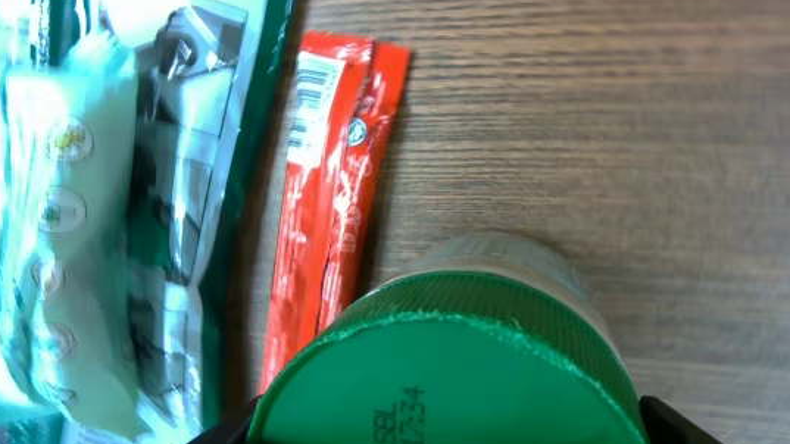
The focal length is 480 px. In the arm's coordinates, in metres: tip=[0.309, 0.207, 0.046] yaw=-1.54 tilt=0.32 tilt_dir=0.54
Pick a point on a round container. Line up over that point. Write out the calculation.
Round container: at (453, 406)
Going straight down, the gripper lands at: (456, 421)
Error right in the image: about 0.004 m
Error up in the image: about 0.017 m
Image right, in the arm's axes = (cos(yaw), sin(yaw)) = (cos(-1.54), sin(-1.54)) = (0.031, -1.000)
Image up, in the arm's axes = (-sin(yaw), cos(yaw)) = (1.000, 0.031)
Move = error right * image right + error up * image up = 0.004 * (0.031, -1.000) + 0.017 * (1.000, 0.031) = (0.017, -0.003) m
Target = tip + move = (0.309, 0.207) + (0.017, -0.003) = (0.326, 0.204) m
Distance to move = sqrt(0.017^2 + (-0.003)^2) = 0.017 m
Already lined up (within 0.02 m)? 0.017 < 0.02, so yes
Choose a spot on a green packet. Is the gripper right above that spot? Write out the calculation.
Green packet: at (202, 34)
Going straight down, the gripper lands at: (456, 421)
Error right in the image: about -0.083 m
Error up in the image: about 0.090 m
Image right, in the arm's axes = (cos(yaw), sin(yaw)) = (cos(-1.54), sin(-1.54)) = (0.031, -1.000)
Image up, in the arm's axes = (-sin(yaw), cos(yaw)) = (1.000, 0.031)
Move = error right * image right + error up * image up = -0.083 * (0.031, -1.000) + 0.090 * (1.000, 0.031) = (0.087, 0.086) m
Target = tip + move = (0.309, 0.207) + (0.087, 0.086) = (0.396, 0.293) m
Distance to move = sqrt(0.087^2 + 0.086^2) = 0.122 m
Lined up (within 0.02 m)? 0.122 >= 0.02, so no
